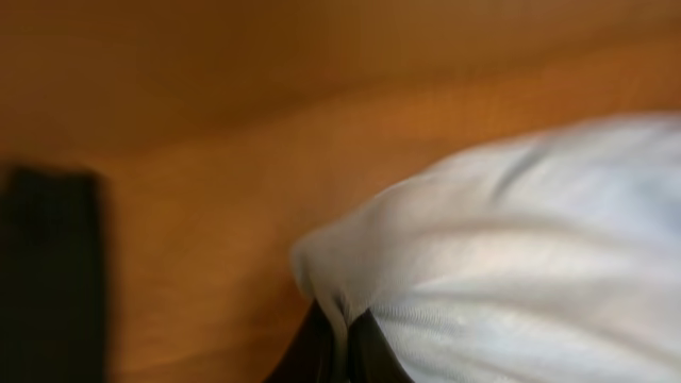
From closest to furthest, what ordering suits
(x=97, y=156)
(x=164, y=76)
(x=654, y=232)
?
(x=164, y=76)
(x=654, y=232)
(x=97, y=156)

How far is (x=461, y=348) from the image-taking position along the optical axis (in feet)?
0.643

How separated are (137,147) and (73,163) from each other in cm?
4.7

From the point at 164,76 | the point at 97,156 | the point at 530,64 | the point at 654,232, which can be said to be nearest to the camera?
the point at 164,76

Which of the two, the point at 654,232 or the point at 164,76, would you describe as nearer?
the point at 164,76

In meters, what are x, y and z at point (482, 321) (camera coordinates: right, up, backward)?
(0.082, -0.076, -0.202)

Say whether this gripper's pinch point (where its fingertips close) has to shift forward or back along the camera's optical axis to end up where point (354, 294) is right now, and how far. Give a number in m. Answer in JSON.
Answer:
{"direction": "forward", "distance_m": 0.112}

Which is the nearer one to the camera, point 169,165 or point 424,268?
point 424,268

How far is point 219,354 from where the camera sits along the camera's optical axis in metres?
0.228

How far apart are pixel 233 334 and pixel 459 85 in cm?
25.5

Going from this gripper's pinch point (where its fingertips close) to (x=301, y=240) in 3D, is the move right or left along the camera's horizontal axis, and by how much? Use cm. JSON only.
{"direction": "left", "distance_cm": 2.8}

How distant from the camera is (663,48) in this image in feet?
0.955

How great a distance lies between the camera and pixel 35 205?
23.8cm

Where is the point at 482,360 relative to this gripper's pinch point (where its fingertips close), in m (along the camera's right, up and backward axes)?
(0.081, -0.061, -0.100)

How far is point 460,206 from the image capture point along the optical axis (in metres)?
0.227

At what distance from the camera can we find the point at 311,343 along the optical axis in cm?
6.7

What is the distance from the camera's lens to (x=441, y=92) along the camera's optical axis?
0.282 meters

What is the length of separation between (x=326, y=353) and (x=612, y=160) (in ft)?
0.827

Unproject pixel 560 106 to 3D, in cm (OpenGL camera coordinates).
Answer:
(17.6, 6.9, -27.7)

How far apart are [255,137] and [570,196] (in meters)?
0.229

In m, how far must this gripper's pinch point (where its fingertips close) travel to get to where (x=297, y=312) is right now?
0.151

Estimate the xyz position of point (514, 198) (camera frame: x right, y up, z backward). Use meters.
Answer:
(0.115, -0.004, -0.229)

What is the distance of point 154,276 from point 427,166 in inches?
8.43

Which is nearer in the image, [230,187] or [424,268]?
[424,268]

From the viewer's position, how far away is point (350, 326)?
7.6cm

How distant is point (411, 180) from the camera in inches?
9.39
